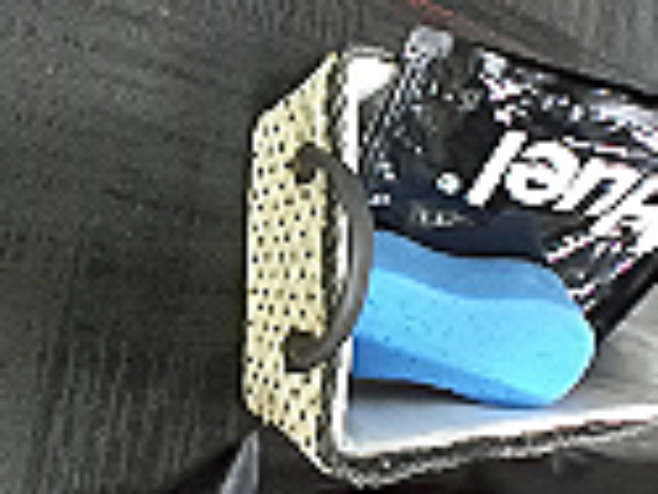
Tell me how far into the scene point (x=407, y=338) sits, measured from the camera. (in centimeters) Tell me briefly. Answer: I'd estimate 38.3 cm.
Give me the depth of the black pouch at (x=571, y=170). (in centimeters) Tell me briefly. Answer: It's 35.6 cm away.
What's nearer the camera in this picture, point (x=292, y=34) or the blue sponge at (x=471, y=317)? Tell me briefly. Answer: I'd say the blue sponge at (x=471, y=317).
Compute the depth difference, point (x=223, y=102) minus point (x=365, y=134). (in centimeters) Tell me briefly. Answer: Just about 8.2 cm.
camera to point (x=107, y=254) distance pls
(in centimeters) Tell me briefly. Answer: Around 39.5 cm.
What is the depth value of point (x=313, y=197) (centimeters)? Tell me briefly. Answer: The depth is 33.5 cm.
Give me the range from the camera to point (x=207, y=223). (in centimeters) Tell me briefly. Answer: 43.6 cm or so.
